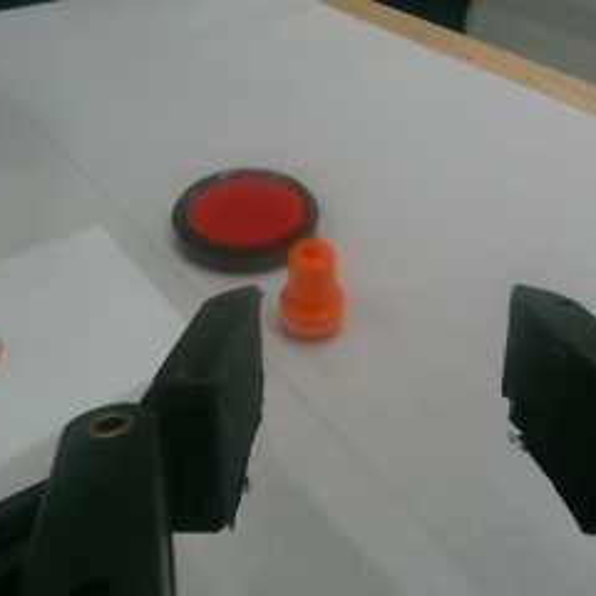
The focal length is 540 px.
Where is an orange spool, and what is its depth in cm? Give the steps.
Pixel: (314, 296)
Endpoints: (312, 239), (312, 338)
Apparent size = 338 - 239 = 99 px
Actual size ≈ 3.9 cm
Distance from the camera = focal length · actual size / apparent size = 540 · 3.9 / 99 = 21.3 cm
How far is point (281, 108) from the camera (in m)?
0.359
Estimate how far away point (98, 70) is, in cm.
39.0
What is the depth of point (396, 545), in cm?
16.0
